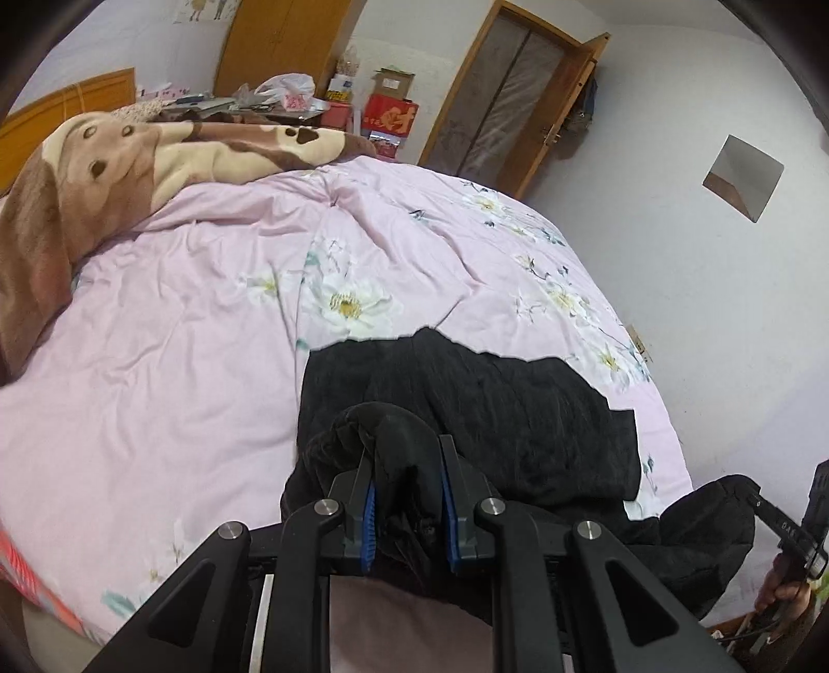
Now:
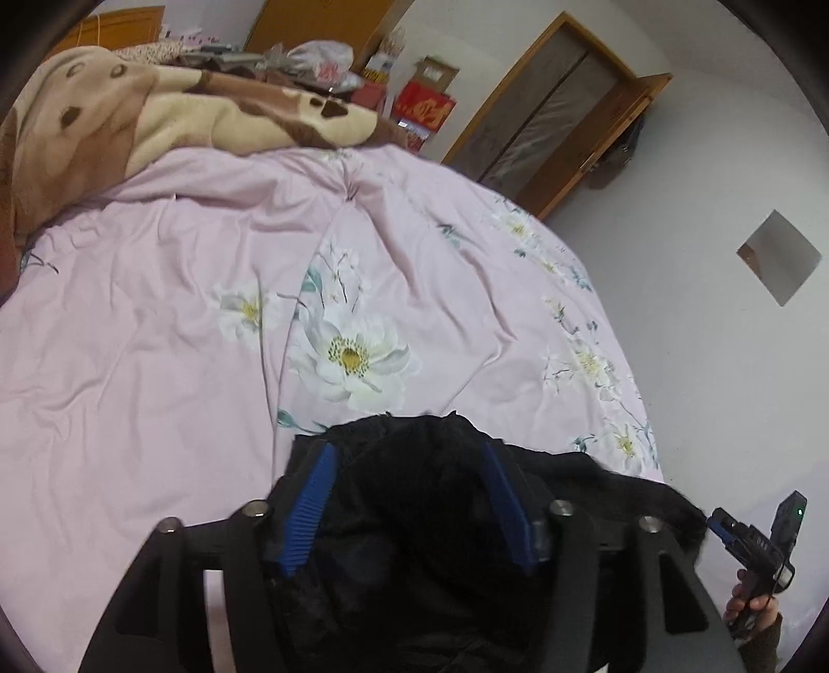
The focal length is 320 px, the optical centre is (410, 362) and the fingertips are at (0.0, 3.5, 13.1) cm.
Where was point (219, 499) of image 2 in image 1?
[258, 403]
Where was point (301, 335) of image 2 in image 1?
[308, 292]
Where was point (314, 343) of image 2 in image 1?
[318, 298]
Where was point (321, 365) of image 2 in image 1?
[325, 312]
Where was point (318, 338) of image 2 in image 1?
[321, 295]
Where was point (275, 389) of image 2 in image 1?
[293, 328]
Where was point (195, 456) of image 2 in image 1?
[238, 378]
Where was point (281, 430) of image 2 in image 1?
[299, 353]
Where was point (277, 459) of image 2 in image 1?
[298, 372]
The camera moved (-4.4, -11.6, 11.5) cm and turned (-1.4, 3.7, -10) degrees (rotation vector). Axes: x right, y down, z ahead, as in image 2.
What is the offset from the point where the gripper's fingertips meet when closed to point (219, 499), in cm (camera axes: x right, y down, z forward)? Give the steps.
In image 1: (258, 403)
Lens distortion: too large to triangulate
Depth ≈ 23.1 cm
Right of the camera ≈ -17.2 cm
Down from the camera ≈ 12.4 cm
From the fingertips = (right, down, depth) − fingertips = (-17.2, 12.4, 23.1) − (0.0, 3.5, 13.1) = (-17.2, 8.9, 10.0) cm
Would the fingertips close on that exact spot? no
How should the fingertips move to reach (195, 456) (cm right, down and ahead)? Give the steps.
In image 1: (238, 378)
Lens distortion: too large to triangulate
Depth ≈ 23.9 cm
Right of the camera ≈ -20.2 cm
Down from the camera ≈ 8.9 cm
From the fingertips = (right, down, depth) − fingertips = (-20.2, 8.9, 23.9) − (0.0, 3.5, 13.1) = (-20.2, 5.4, 10.8) cm
Would the fingertips close on that exact spot? no
